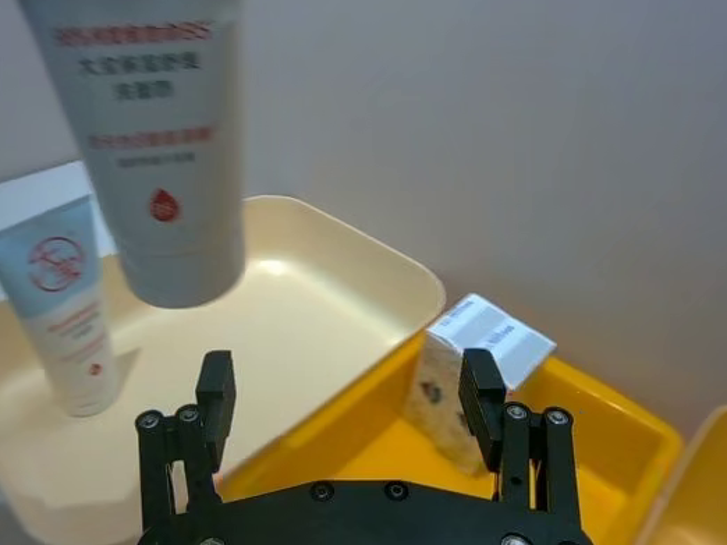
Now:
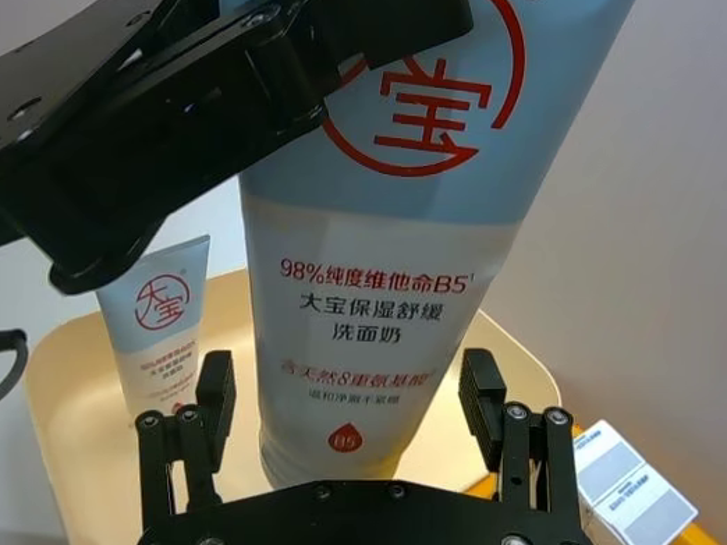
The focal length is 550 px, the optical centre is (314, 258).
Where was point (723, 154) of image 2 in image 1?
[504, 37]
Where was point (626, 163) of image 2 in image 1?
[440, 66]
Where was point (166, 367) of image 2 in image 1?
[74, 328]
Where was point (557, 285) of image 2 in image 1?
[419, 190]
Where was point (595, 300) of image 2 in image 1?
[449, 194]
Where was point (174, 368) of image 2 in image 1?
[83, 329]
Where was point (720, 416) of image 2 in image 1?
[559, 262]
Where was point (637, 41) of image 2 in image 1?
out of view
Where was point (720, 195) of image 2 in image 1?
[511, 72]
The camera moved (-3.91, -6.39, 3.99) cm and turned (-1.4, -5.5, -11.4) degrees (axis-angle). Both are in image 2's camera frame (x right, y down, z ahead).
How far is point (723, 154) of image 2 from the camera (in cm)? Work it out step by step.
Match in image 1: (504, 37)
Lens distortion: small
Corrected for the turn = (504, 37) rotated by (1.4, 5.5, 11.4) degrees = (611, 61)
Parallax in x = 611 − 723 = -112 px
Pixels from centre = 611 − 314 = 297 px
Depth = (focal length × move right − pixels from centre × move ahead) ÷ parallax = (550 × (-3.91) − 297 × 3.99) ÷ (-112) = (-2150.5 − 1185.03) ÷ (-112) = -3335.53 ÷ (-112) = 29.8 cm
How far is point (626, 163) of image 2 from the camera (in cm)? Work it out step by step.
Match in image 1: (440, 66)
Lens distortion: small
Corrected for the turn = (440, 66) rotated by (1.4, 5.5, 11.4) degrees = (537, 80)
Parallax in x = 537 − 626 = -89 px
Pixels from centre = 537 − 314 = 223 px
Depth = (focal length × move right − pixels from centre × move ahead) ÷ parallax = (550 × (-3.91) − 223 × 3.99) ÷ (-89) = (-2150.5 − 889.77) ÷ (-89) = -3040.27 ÷ (-89) = 34.2 cm
